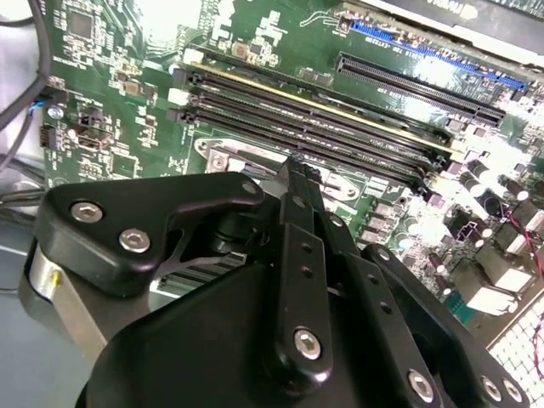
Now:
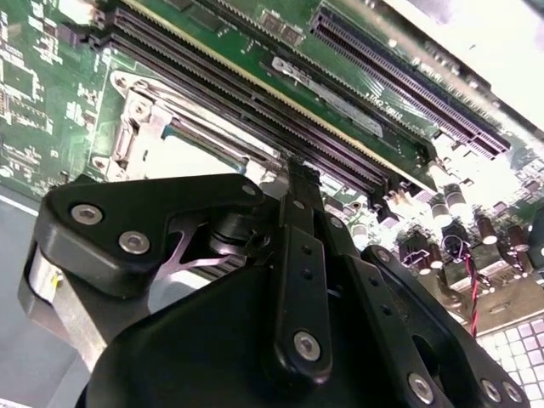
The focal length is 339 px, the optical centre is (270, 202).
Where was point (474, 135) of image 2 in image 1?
[476, 111]
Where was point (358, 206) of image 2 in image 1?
[404, 200]
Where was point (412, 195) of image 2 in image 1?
[446, 169]
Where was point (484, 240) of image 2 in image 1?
[519, 197]
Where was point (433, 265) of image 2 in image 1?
[484, 234]
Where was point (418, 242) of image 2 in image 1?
[464, 219]
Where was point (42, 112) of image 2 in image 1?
hidden
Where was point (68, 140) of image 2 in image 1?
hidden
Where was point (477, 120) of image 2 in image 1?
[473, 100]
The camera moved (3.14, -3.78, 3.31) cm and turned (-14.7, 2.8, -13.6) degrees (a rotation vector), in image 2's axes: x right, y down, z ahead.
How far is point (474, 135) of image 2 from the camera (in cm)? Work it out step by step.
Same point in image 1: (476, 111)
Lens distortion: small
Corrected for the turn = (476, 111) rotated by (14.7, -2.8, 13.6) degrees = (498, 69)
Parallax in y = 69 - 135 = -66 px
Pixels from centre = 69 - 202 = -133 px
Depth = (focal length × move down - pixels from centre × move ahead) / parallax = (339 × (-3.78) - (-133) × 3.31) / (-66) = (-1281.42 - (-440.23)) / (-66) = -841.19 / (-66) = 12.7 cm
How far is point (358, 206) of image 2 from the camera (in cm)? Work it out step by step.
Same point in image 1: (404, 200)
Lens distortion: small
Corrected for the turn = (404, 200) rotated by (14.7, -2.8, 13.6) degrees = (395, 143)
Parallax in y = 143 - 206 = -63 px
Pixels from centre = 143 - 202 = -59 px
Depth = (focal length × move down - pixels from centre × move ahead) / parallax = (339 × (-3.78) - (-59) × 3.31) / (-63) = (-1281.42 - (-195.29)) / (-63) = -1086.13 / (-63) = 17.2 cm
